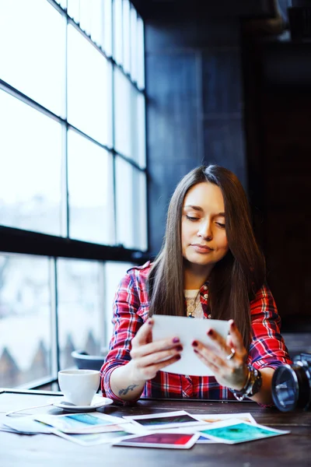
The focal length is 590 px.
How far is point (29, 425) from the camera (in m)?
1.275
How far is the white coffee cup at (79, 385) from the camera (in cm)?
141.4
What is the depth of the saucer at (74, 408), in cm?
142.8
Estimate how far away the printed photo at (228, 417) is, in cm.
136.2
